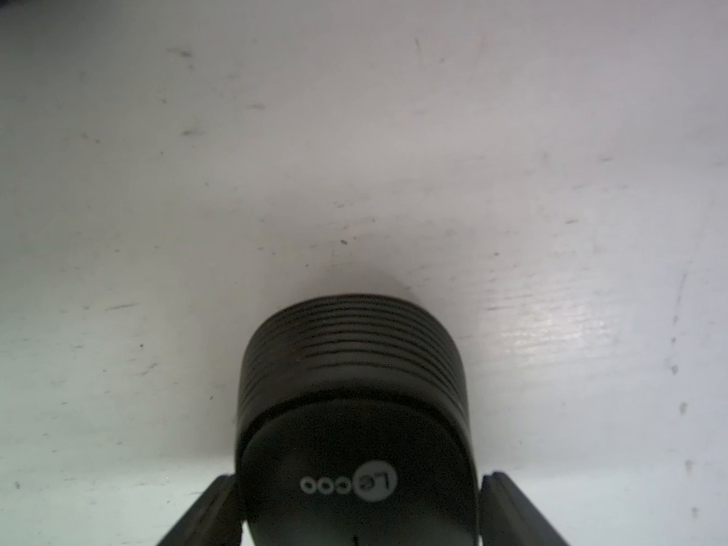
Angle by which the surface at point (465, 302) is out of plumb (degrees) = 90°
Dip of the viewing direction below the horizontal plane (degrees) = 74°
